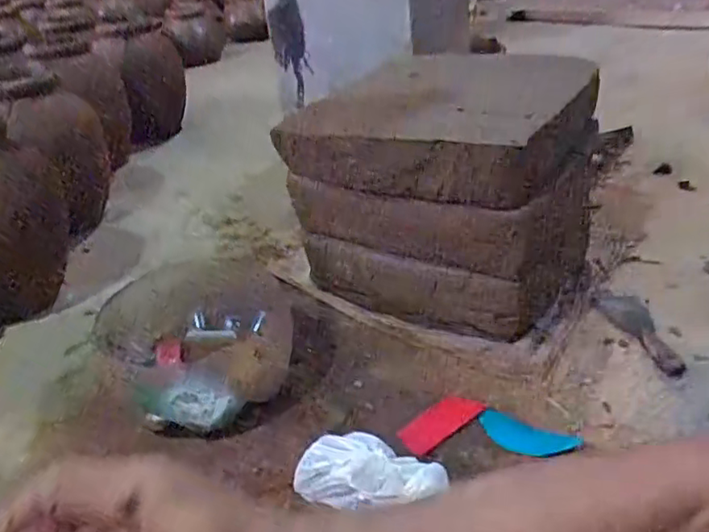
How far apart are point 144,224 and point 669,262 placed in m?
1.005

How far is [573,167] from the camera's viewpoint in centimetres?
106.6

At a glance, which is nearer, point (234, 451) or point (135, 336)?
point (234, 451)

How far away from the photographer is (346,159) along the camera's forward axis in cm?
78.6

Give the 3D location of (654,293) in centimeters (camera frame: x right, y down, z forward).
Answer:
(44.9, 4.0, 91.1)

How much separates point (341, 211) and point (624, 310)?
1.395 ft

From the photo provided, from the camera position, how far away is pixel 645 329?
2.713ft

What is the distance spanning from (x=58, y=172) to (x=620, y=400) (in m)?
1.126

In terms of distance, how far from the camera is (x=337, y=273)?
0.962 meters

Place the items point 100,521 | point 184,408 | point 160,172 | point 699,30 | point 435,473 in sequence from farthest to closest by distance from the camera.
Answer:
point 699,30
point 160,172
point 184,408
point 435,473
point 100,521

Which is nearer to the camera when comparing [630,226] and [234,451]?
[234,451]

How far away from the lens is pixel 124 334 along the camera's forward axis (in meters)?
0.858

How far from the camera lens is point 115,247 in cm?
131.5

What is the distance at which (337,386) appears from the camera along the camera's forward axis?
31.60 inches

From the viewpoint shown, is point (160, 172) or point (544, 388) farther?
point (160, 172)

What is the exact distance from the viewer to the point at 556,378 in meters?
0.775

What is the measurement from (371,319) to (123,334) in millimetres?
357

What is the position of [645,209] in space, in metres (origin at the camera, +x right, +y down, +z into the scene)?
(0.508, -0.098, 1.064)

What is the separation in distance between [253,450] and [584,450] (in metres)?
0.378

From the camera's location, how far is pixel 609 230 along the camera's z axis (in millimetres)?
1008

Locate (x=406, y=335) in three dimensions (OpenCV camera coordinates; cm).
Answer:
(7.5, 10.0, 87.4)

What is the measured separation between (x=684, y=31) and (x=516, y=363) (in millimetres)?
1982

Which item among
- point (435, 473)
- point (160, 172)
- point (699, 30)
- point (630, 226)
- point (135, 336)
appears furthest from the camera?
point (699, 30)
